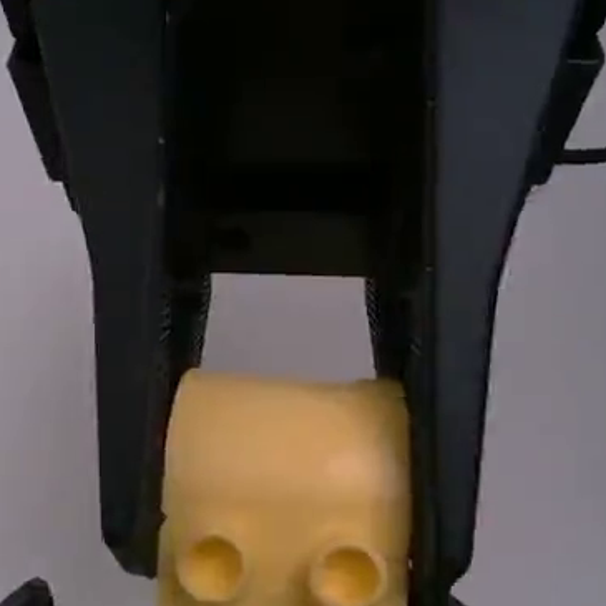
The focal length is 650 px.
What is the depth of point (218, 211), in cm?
12.5
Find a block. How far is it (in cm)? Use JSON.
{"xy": [284, 495], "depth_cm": 7.8}
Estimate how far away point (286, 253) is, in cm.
13.4
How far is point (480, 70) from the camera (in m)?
0.079
